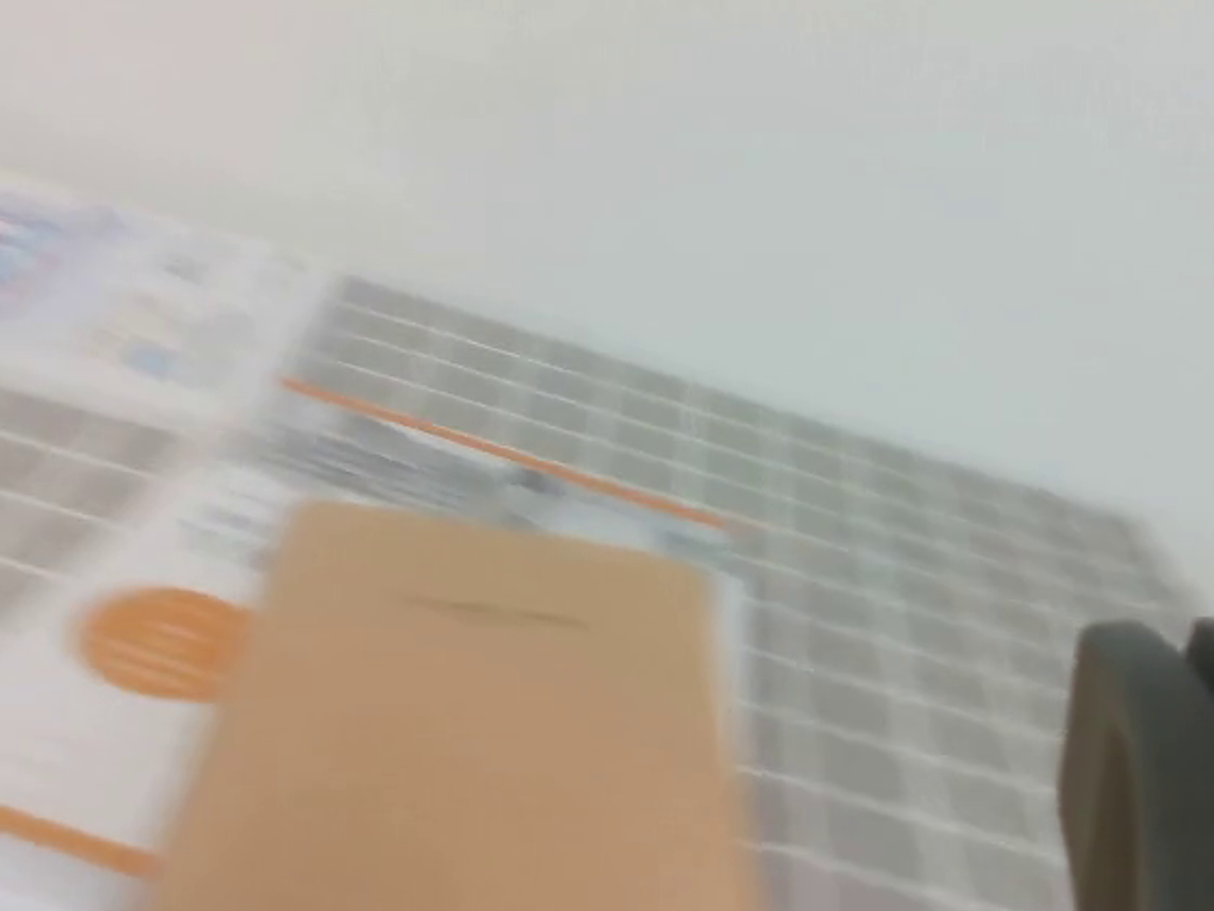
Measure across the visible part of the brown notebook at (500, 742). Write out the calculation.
True size: about 13.9 cm
Edge pixels: (206, 742), (739, 742)
Size in the image = 739 - 206 = 533 px
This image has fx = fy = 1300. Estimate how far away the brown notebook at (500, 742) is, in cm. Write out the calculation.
Depth = focal length * true size / size in the image = 1300 * 13.9 / 533 = 33.9 cm
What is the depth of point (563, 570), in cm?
42.7
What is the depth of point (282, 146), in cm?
68.8
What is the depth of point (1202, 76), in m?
0.62
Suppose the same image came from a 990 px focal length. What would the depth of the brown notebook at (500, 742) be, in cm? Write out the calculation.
Depth = focal length * true size / size in the image = 990 * 13.9 / 533 = 25.8 cm
